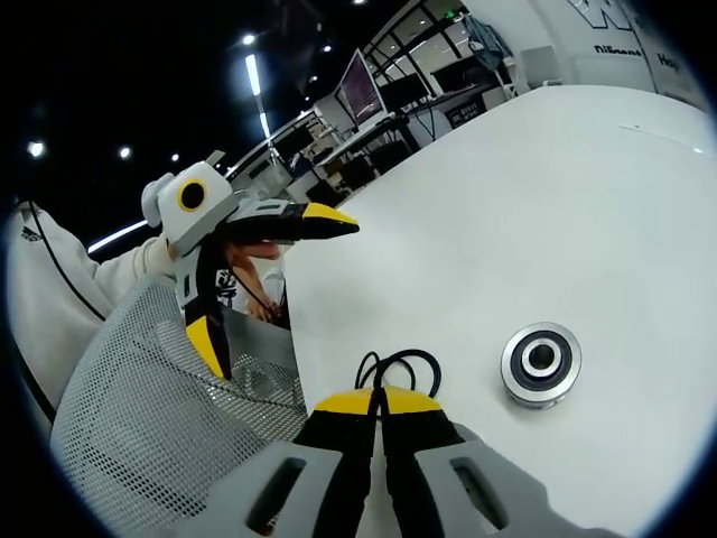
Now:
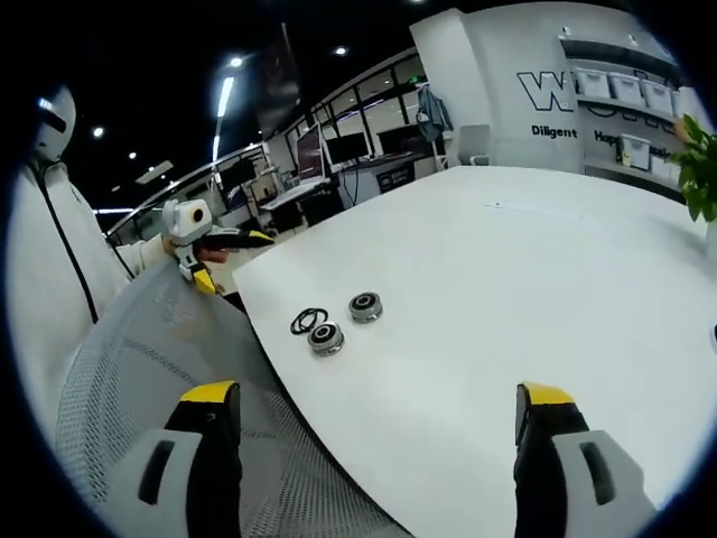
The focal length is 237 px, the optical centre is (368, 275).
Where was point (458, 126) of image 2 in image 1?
[518, 51]
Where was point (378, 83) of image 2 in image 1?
[413, 24]
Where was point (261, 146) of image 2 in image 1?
[313, 111]
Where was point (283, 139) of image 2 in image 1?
[335, 100]
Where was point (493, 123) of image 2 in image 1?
[554, 44]
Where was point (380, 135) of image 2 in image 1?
[434, 74]
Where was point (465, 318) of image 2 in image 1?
out of view
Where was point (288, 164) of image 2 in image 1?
[347, 122]
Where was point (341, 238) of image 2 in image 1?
[431, 183]
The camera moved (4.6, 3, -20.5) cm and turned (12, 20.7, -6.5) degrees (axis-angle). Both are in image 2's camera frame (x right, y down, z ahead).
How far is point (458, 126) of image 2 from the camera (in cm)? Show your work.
In image 1: (518, 51)
Lens distortion: too large to triangulate
Depth by eye ≈ 202.5 cm
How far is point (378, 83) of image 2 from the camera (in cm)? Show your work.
In image 1: (413, 24)
Lens distortion: too large to triangulate
Depth by eye ≈ 320.8 cm
